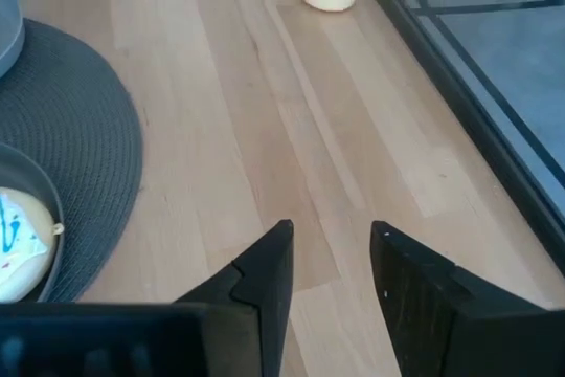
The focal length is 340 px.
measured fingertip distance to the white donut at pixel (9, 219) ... 20.9 cm
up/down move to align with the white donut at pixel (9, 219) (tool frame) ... down: 3.3 cm
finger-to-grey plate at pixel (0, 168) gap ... 27.4 cm
